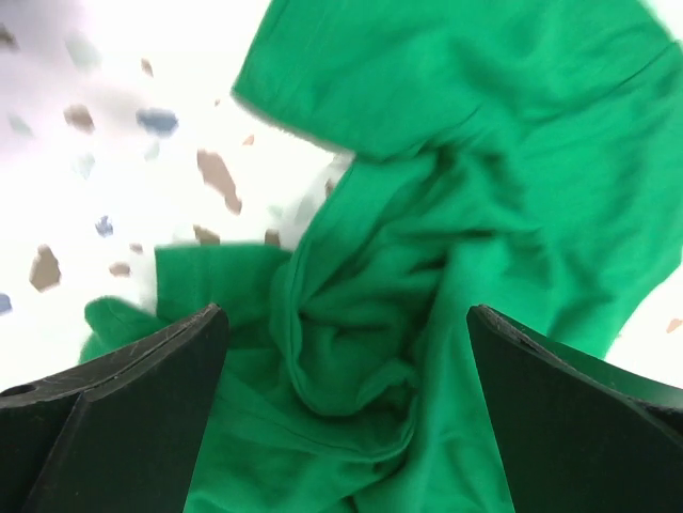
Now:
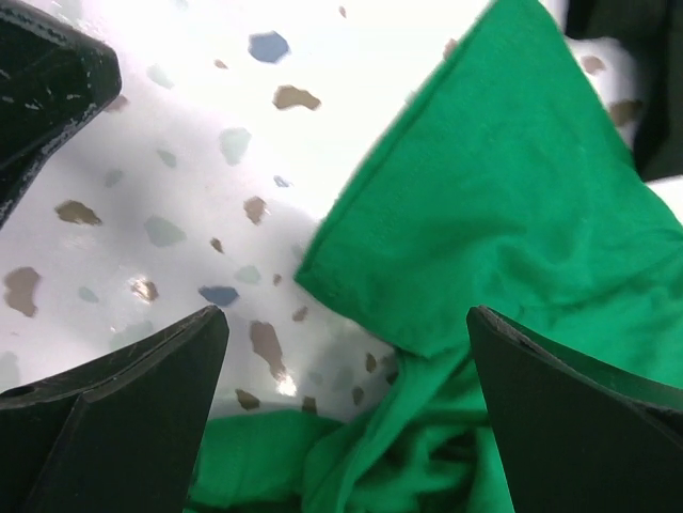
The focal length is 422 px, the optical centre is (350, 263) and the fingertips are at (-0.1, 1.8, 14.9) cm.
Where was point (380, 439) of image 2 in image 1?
[335, 248]
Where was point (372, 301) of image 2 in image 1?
[315, 104]
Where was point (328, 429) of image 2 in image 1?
[289, 256]
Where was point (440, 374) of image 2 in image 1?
[397, 180]
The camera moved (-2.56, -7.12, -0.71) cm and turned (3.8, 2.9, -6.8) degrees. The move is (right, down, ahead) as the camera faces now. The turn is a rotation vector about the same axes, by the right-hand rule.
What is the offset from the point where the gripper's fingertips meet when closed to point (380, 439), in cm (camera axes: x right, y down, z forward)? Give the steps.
In image 1: (335, 248)
Lens distortion: small
Corrected for the turn = (335, 248) rotated by (-3.8, -2.9, 6.8) degrees = (314, 273)
Shift in y = 273 − 439 = -166 px
Pixels from centre = 273 − 263 = 10 px
Depth = (focal length × move down − pixels from centre × move ahead) / shift = (422 × (-7.12) − 10 × (-0.71)) / (-166) = (-3004.64 − (-7.1)) / (-166) = -2997.54 / (-166) = 18.1 cm
Right of the camera = (x − centre x) × depth / focal length = (380 − 350) × 18.1 / 422 = 1.3 cm
Down from the camera = (y − centre y) × depth / focal length = (439 − 263) × 18.1 / 422 = 7.5 cm
Offset = (right, down, depth) − fingertips = (1.3, 7.5, 18.1) − (-0.1, 1.8, 14.9) = (1.4, 5.7, 3.2) cm
Would closing now pinch that exact spot? no
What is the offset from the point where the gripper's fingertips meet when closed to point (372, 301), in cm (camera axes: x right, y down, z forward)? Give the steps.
In image 1: (315, 104)
Lens distortion: small
Corrected for the turn = (315, 104) rotated by (-3.8, -2.9, 6.8) degrees = (312, 130)
Shift in y = 130 − 301 = -171 px
Pixels from centre = 130 − 263 = -133 px
Depth = (focal length × move down − pixels from centre × move ahead) / shift = (422 × (-7.12) − (-133) × (-0.71)) / (-171) = (-3004.64 − 94.43) / (-171) = -3099.07 / (-171) = 18.1 cm
Right of the camera = (x − centre x) × depth / focal length = (372 − 350) × 18.1 / 422 = 0.9 cm
Down from the camera = (y − centre y) × depth / focal length = (301 − 263) × 18.1 / 422 = 1.6 cm
Offset = (right, down, depth) − fingertips = (0.9, 1.6, 18.1) − (-0.1, 1.8, 14.9) = (1.0, -0.2, 3.2) cm
Would closing now pinch that exact spot? no
